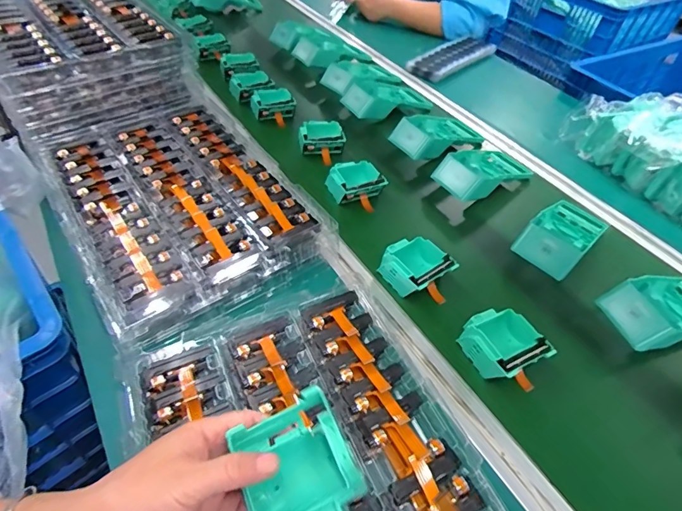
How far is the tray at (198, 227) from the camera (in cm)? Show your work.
Edge pixels: (106, 312), (312, 213)
Real span ≈ 30.4 cm
Span in the image = √((312 - 106)² + (312 - 213)²) = 229 px
Focal length ≈ 410 px
Distance from the camera = focal length × real span / span in the image = 410 × 30.4 / 229 = 54.4 cm
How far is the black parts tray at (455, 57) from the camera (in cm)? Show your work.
Edge pixels: (414, 75), (485, 41)
Real span ≈ 19.6 cm
Span in the image = √((485 - 414)² + (75 - 41)²) = 79 px
Distance from the camera = focal length × real span / span in the image = 410 × 19.6 / 79 = 101.7 cm
